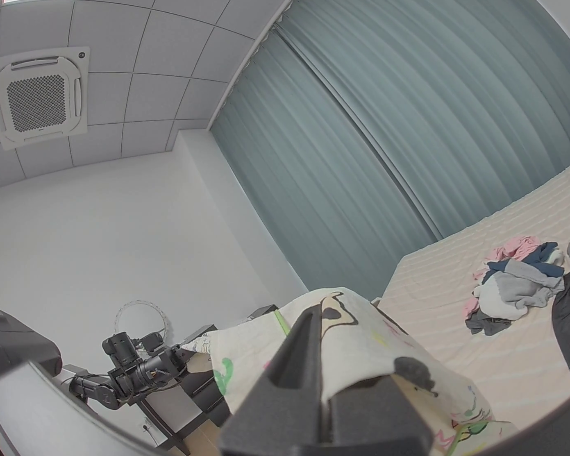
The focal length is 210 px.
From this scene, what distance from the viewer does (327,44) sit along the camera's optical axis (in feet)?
4.51

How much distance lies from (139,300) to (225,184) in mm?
1591

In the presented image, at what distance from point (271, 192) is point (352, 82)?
1421mm

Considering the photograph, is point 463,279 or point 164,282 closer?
point 463,279

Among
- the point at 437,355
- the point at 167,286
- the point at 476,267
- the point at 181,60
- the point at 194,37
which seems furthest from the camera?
the point at 167,286

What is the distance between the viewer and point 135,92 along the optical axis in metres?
1.60

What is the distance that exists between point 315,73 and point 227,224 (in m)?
1.77

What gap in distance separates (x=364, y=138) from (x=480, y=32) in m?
1.20

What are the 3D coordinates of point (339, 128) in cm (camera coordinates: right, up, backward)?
(44.3, 83.7, -161.8)

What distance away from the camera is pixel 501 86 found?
0.73 m

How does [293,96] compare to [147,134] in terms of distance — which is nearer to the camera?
[293,96]

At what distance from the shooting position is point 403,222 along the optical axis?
1560 millimetres

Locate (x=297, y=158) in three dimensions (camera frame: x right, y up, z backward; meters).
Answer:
(0.115, 0.675, -2.000)

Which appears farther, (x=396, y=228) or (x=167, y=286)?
(x=167, y=286)

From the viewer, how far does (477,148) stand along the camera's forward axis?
100.7 centimetres

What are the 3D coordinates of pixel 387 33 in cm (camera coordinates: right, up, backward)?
(72.2, 143.8, -105.4)

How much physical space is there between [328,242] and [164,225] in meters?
1.83

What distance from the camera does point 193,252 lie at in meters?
2.37

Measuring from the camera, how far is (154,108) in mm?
1931

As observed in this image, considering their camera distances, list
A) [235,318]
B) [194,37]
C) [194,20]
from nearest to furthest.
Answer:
[194,20]
[194,37]
[235,318]

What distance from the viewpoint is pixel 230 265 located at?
253.9 centimetres

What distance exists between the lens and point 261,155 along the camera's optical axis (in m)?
2.28

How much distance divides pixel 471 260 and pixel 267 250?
2042mm
